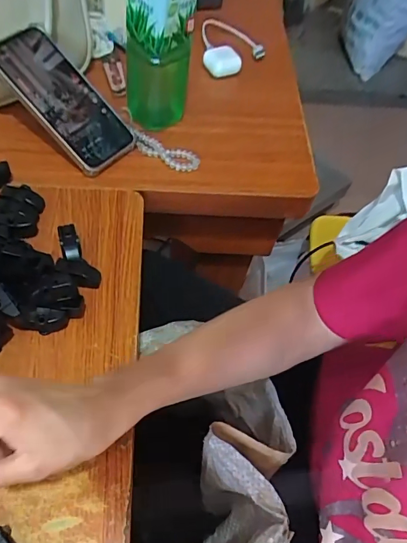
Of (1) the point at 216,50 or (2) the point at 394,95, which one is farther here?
(2) the point at 394,95

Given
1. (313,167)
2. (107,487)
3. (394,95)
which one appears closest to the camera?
(107,487)

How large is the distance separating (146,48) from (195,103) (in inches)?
4.60

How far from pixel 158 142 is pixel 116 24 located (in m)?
0.228

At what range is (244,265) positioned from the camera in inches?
25.70

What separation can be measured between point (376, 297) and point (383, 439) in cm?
9.7

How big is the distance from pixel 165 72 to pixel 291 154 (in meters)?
0.172

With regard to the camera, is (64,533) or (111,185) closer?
(64,533)

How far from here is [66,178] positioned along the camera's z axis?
1.630 ft

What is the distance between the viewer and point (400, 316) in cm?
29.4

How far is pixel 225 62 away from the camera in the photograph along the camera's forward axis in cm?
64.6

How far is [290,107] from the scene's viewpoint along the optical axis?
633 millimetres

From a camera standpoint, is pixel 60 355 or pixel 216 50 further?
pixel 216 50

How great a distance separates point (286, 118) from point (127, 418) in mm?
478

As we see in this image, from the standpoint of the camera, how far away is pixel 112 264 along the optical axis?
42.7 cm

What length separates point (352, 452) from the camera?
278 millimetres

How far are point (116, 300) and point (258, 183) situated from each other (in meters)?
0.226

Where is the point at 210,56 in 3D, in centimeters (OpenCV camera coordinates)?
(-0.2, -25.5, 64.4)

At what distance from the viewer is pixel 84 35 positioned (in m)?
0.611

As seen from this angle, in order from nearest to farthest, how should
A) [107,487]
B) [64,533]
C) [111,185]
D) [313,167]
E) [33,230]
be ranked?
[64,533], [107,487], [33,230], [111,185], [313,167]

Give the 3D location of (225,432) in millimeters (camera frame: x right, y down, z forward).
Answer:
(20, 148, 354)

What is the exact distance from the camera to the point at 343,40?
1882 millimetres

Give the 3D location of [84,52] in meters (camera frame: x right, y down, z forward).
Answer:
(-0.161, -0.260, 0.611)
